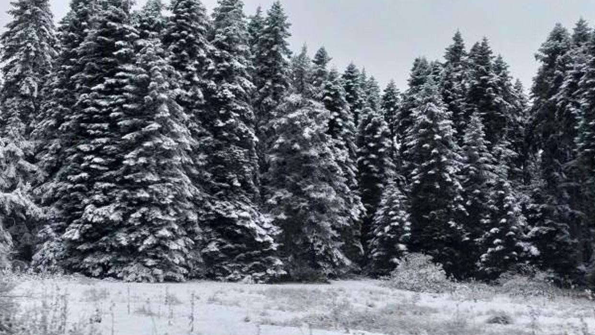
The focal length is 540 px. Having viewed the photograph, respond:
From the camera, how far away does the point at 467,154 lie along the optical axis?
39.4 m

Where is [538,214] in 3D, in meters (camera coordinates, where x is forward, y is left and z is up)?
(36.85, -16.63, -3.26)

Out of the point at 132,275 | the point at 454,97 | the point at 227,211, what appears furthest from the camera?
the point at 454,97

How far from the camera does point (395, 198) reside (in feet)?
118

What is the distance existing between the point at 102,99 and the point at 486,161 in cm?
2803

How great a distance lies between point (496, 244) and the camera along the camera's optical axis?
35325 millimetres

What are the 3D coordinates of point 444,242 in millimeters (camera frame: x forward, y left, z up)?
(35617, -9773, -4998)

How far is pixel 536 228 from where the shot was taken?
35786 millimetres

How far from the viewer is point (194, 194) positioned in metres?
26.0

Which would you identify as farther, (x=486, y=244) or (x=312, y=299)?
(x=486, y=244)

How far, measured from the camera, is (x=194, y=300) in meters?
14.7

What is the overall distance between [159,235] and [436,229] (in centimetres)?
2015

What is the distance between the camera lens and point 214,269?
26.6 m

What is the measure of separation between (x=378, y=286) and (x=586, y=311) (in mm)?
11976

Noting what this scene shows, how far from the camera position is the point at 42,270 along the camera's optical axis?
21353mm

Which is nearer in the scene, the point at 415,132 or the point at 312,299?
the point at 312,299

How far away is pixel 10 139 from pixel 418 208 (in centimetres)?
2536

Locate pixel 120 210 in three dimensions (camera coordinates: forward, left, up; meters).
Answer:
(22.68, 7.49, -1.84)

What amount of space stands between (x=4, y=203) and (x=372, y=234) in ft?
83.0

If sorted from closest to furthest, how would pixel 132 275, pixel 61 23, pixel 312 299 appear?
pixel 312 299
pixel 132 275
pixel 61 23

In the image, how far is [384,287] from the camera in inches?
1111

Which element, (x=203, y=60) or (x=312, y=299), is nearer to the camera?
(x=312, y=299)

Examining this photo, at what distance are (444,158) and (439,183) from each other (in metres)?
1.79
